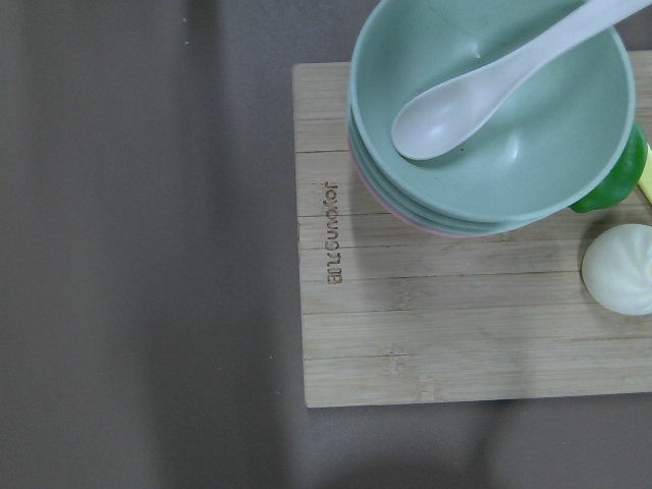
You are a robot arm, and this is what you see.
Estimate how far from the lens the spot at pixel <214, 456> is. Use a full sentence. Relative to the camera, the spot at pixel <214, 456> sits at a depth of 33.0 centimetres.
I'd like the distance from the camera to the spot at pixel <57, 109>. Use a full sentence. The range from the camera to the spot at pixel <57, 109> is 34.2 centimetres.
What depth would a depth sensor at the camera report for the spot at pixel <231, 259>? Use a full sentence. The photo places the spot at pixel <231, 259> at a depth of 33.6 centimetres.
